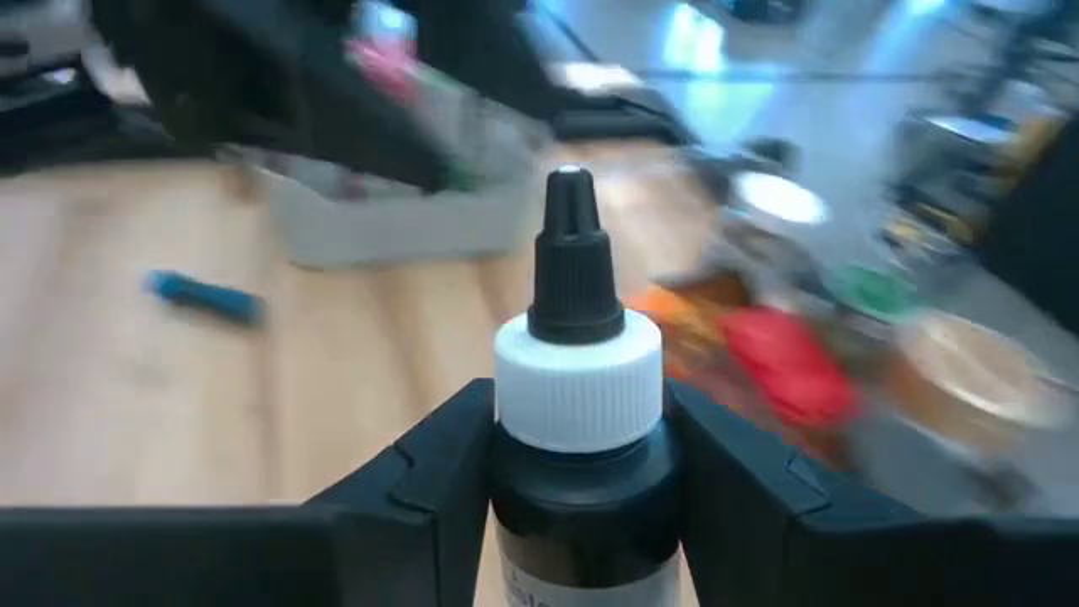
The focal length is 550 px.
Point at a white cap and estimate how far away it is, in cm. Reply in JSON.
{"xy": [579, 393], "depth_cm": 7.9}
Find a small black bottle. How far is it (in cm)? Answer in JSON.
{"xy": [582, 452], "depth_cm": 8.1}
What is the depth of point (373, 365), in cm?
33.4
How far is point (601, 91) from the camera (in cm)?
60.9
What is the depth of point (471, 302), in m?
0.38
